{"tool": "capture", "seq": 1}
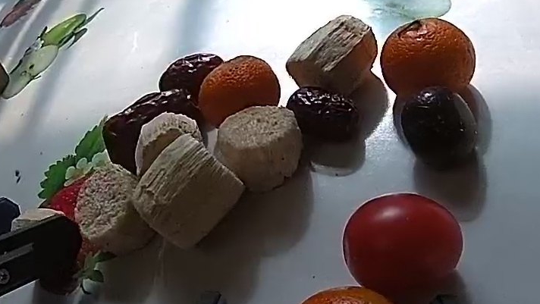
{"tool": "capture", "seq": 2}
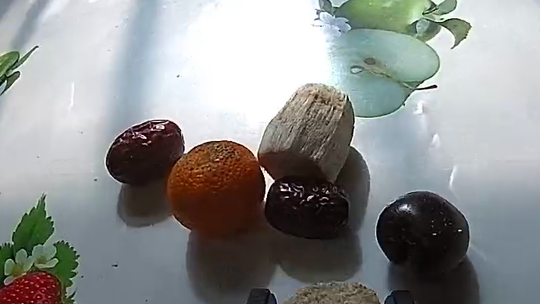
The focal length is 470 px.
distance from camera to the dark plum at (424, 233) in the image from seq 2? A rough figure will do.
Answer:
12 cm
